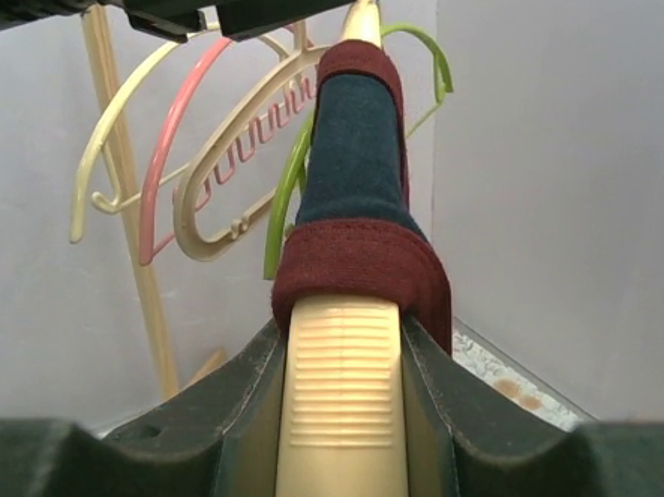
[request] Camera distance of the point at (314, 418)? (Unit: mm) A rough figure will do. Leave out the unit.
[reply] 102
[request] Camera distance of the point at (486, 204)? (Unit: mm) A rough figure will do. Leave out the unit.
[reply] 897
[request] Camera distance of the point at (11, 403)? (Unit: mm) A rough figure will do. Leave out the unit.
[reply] 794
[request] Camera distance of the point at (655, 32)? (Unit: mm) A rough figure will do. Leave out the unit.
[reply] 601
